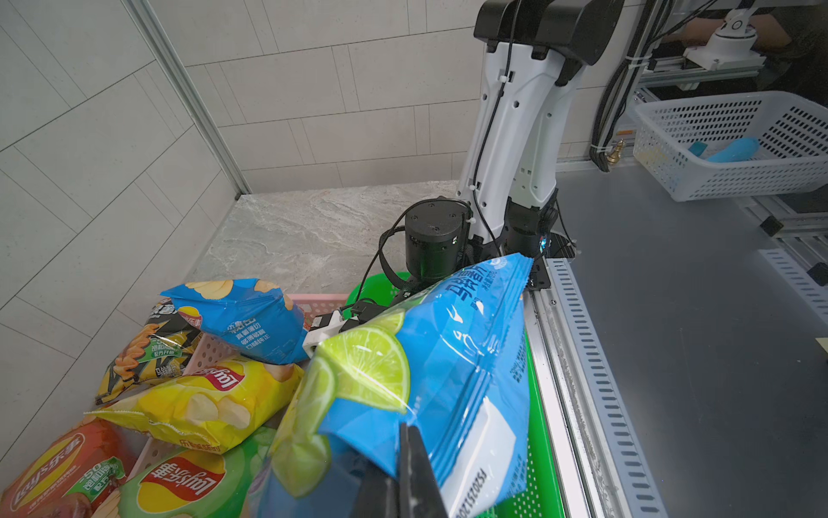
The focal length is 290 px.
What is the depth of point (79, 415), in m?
0.489
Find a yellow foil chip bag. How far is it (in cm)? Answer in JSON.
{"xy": [202, 411], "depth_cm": 31.7}
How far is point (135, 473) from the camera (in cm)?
34.9
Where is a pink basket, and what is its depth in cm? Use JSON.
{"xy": [317, 304], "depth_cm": 49.7}
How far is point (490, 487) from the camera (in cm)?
9.3
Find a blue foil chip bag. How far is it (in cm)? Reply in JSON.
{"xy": [243, 310], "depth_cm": 37.3}
